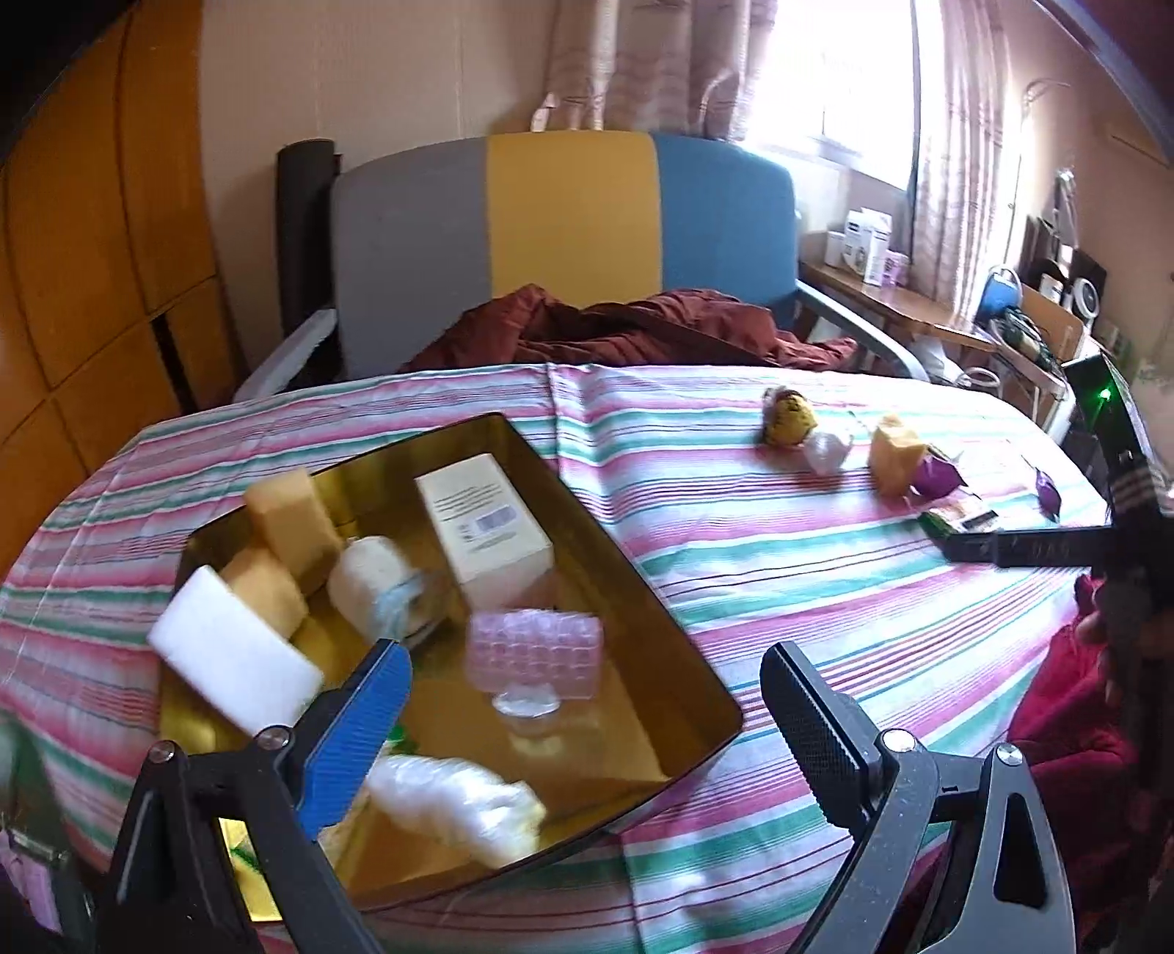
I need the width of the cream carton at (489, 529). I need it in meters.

0.052 m

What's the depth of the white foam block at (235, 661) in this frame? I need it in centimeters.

17.6 cm

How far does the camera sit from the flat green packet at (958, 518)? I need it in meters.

0.305 m

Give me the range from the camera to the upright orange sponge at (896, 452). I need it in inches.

12.8 in

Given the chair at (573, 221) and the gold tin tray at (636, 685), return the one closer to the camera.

The gold tin tray

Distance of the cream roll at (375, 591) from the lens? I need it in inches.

8.8 in

